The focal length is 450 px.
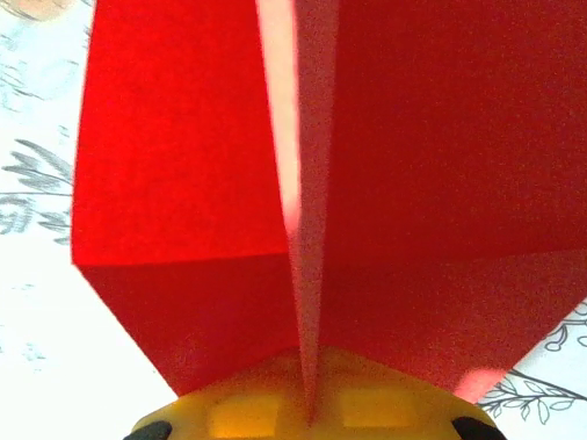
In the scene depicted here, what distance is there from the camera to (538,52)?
0.085 meters

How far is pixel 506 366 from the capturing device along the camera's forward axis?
115 mm

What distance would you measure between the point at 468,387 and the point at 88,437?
0.151 m

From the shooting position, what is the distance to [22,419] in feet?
0.653

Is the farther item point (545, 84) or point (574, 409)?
point (574, 409)

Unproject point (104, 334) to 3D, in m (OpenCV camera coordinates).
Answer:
(-0.067, 0.041, 0.164)

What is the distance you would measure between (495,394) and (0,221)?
6.75 inches

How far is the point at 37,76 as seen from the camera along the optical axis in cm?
13.8

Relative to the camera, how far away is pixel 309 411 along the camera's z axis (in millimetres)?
66

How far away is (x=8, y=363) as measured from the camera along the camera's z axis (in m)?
0.190

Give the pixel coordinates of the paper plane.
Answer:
(453, 128)

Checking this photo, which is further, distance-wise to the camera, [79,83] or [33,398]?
[33,398]

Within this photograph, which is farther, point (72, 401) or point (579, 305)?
point (72, 401)

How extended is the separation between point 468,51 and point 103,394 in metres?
0.170

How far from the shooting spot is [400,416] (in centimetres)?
7.1

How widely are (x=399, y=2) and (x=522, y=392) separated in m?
0.101

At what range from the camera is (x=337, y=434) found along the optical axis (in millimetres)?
62

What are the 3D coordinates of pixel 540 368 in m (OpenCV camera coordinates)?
(0.063, 0.038, 0.114)
